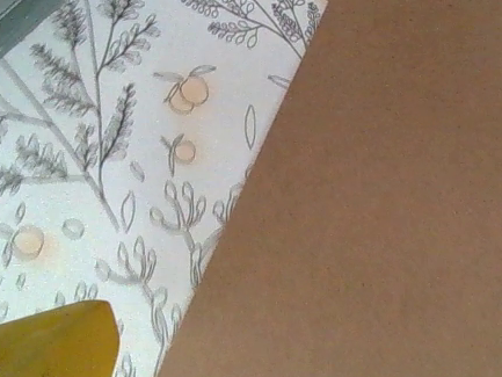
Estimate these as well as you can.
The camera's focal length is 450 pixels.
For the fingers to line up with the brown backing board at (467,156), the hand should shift 5.4 centimeters right.
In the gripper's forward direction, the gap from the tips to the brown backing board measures 7.6 centimeters.
